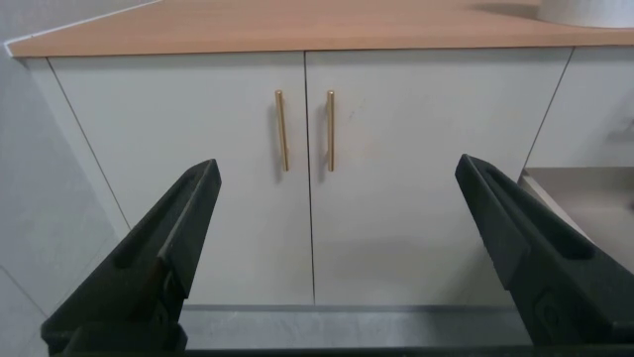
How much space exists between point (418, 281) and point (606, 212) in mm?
414

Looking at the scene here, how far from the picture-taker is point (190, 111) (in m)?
0.51

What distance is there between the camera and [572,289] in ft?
0.23

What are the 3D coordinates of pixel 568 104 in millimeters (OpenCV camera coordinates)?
(392, -119, 498)

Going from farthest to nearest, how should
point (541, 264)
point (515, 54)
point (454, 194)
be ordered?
point (454, 194), point (515, 54), point (541, 264)

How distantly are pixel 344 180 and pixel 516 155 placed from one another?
0.980ft

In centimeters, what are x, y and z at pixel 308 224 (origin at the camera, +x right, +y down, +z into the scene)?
(-1.3, 8.7, 65.8)

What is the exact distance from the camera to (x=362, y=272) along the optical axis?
0.75m

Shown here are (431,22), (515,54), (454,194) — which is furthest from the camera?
(454,194)

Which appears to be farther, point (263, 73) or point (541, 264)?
point (263, 73)

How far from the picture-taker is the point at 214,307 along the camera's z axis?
0.90 m

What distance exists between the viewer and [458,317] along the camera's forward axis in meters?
0.88

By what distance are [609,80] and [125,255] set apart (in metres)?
0.65

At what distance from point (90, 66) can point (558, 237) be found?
22.92 inches

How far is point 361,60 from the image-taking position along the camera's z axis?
1.508ft

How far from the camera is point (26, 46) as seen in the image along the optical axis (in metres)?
0.46

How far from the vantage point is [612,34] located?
430 millimetres

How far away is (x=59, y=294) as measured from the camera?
1.797ft

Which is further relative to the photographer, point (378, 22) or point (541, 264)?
point (378, 22)

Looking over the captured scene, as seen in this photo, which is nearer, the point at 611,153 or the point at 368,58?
the point at 368,58

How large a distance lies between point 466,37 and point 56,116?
0.64m

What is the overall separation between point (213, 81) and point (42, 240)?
0.37 m

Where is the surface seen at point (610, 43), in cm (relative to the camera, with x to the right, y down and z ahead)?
(39.9, -18.6, 43.4)
